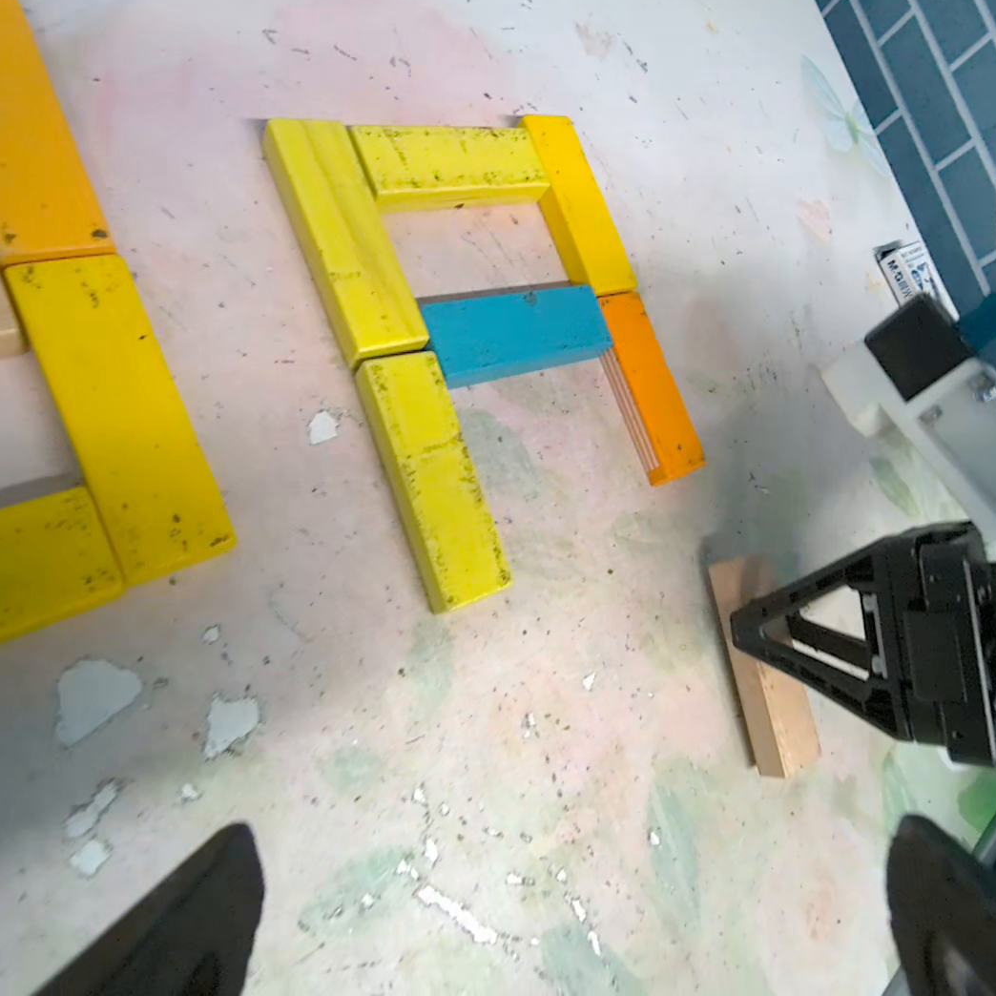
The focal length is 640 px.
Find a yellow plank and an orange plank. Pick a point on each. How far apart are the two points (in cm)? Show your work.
Yellow plank: at (75, 298), depth ≈ 18.6 cm
Orange plank: at (667, 441), depth ≈ 30.1 cm
Difference in the image plane ≈ 19.1 cm
Depth difference = 30.1 - 18.6 = 11.5 cm
Straight-line distance = √(difference in the image plane² + depth difference²) = √(19.1² + 11.5²) = 22.3 cm
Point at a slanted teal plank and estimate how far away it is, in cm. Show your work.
Pixel: (508, 334)
Edges: (509, 293), (526, 372)
Apparent span = √((526 - 509)² + (372 - 293)²) = 81 px
Real span ≈ 3.3 cm
Depth = focal length × real span / apparent span = 640 × 3.3 / 81 = 26.1 cm
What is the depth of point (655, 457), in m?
0.299
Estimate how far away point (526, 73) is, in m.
0.338
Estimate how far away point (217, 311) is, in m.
0.220
